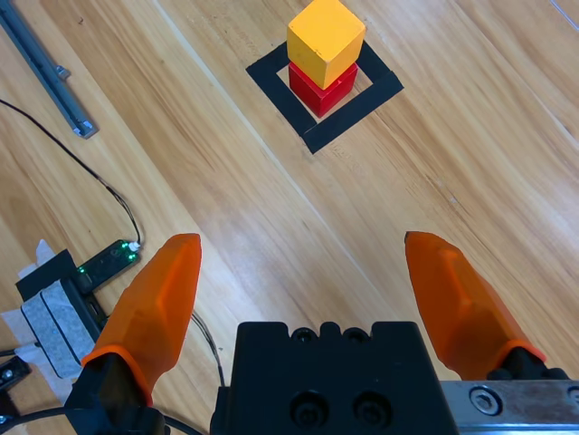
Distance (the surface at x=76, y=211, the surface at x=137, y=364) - 11.1 inches.
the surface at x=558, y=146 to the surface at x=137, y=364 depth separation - 8.5 inches.
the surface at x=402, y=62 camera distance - 12.6 inches.
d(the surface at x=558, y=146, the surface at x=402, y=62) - 6.1 inches.
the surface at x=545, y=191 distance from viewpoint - 11.9 inches.
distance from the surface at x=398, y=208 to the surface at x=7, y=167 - 14.2 inches.
